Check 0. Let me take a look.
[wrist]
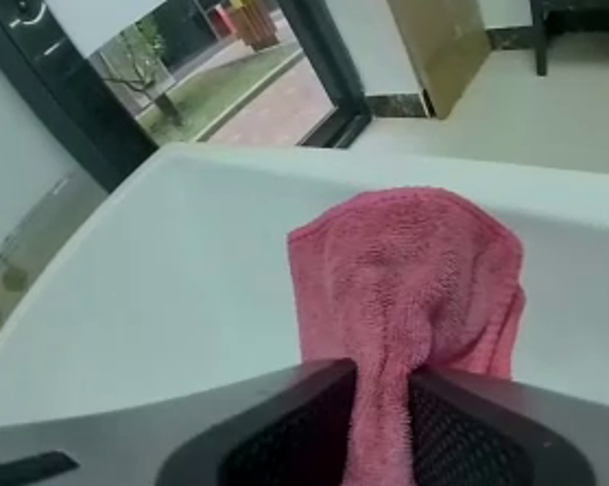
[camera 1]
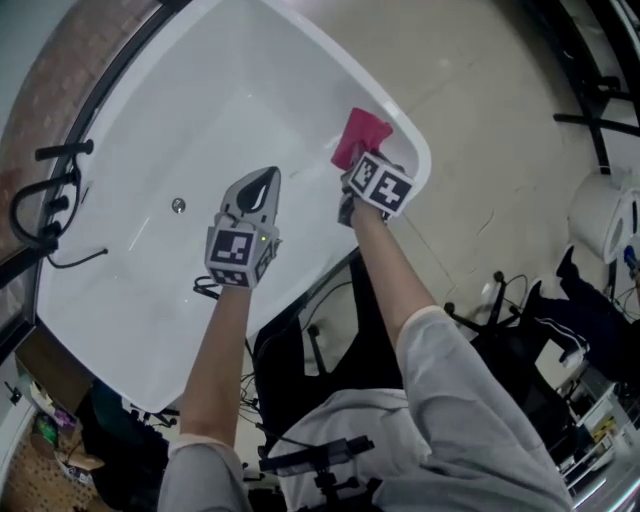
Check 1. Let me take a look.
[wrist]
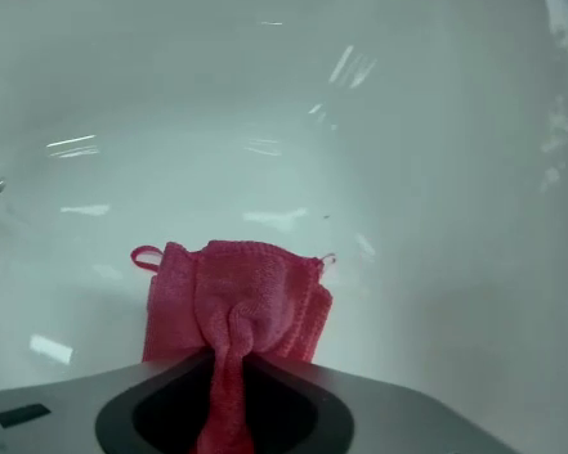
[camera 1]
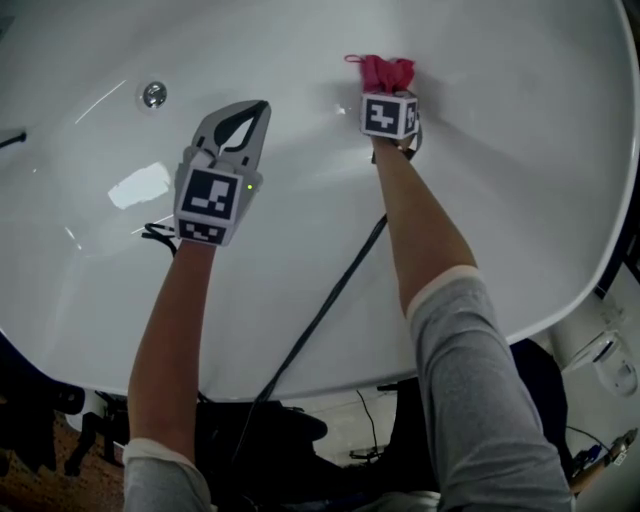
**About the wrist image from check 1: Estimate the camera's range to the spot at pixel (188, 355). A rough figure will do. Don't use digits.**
Three inches

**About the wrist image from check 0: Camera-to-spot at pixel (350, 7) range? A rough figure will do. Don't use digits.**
Thirty-six inches

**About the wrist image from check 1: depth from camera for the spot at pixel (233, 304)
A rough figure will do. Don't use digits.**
Four inches

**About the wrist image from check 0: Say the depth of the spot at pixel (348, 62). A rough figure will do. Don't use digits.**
Forty-three inches

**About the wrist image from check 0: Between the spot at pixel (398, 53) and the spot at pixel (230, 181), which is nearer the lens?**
The spot at pixel (230, 181)

